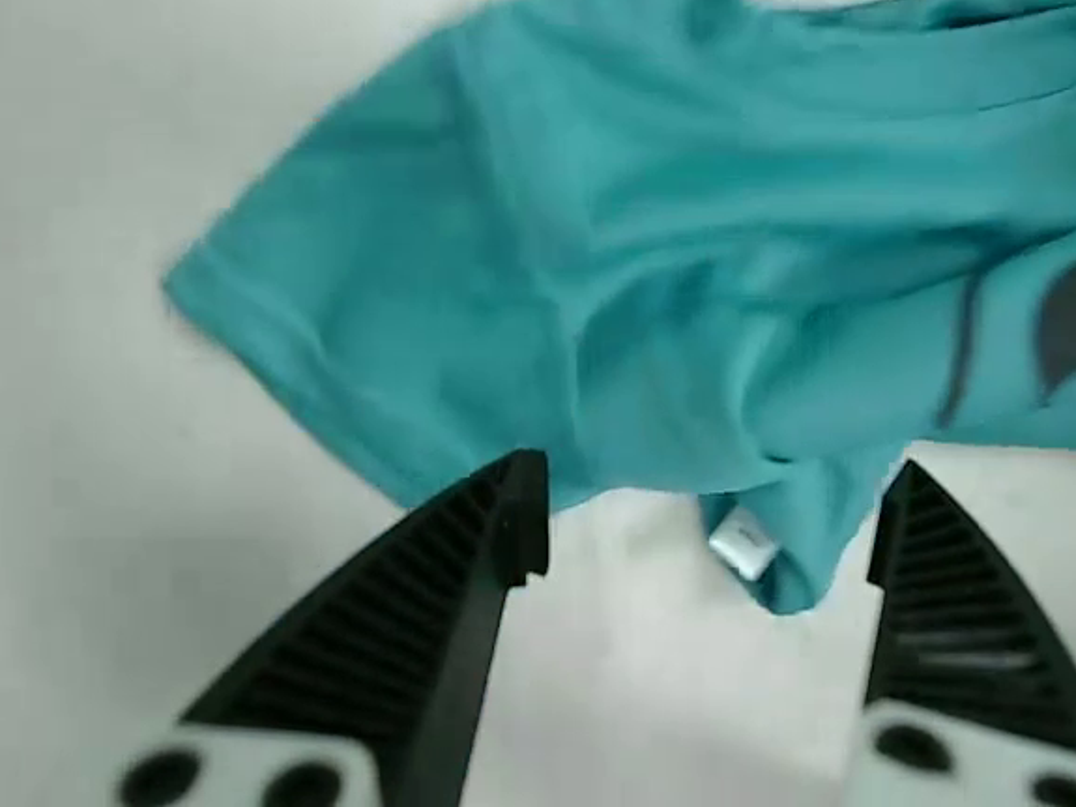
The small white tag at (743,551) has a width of 1.9 centimeters.
